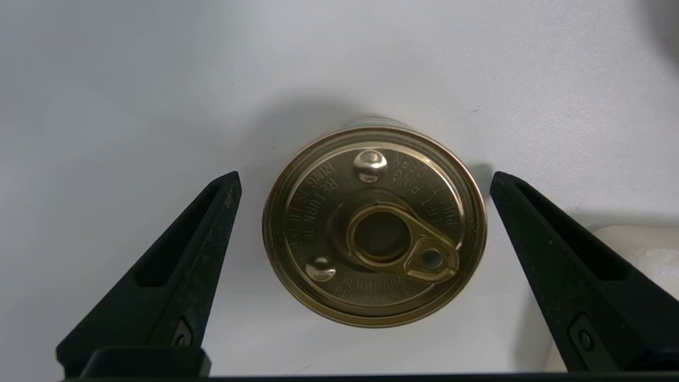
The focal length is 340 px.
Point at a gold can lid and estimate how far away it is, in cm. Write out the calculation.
Pixel: (373, 227)
Opposite edges: (281, 173), (469, 279)
Size in pixels = √((469 - 281)² + (279 - 173)²) = 216 px
Real size ≈ 6.6 cm
Distance from the camera = focal length × real size / size in pixels = 340 × 6.6 / 216 = 10.4 cm
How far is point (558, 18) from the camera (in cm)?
11.5
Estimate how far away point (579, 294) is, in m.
0.077
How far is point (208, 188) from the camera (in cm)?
10.7
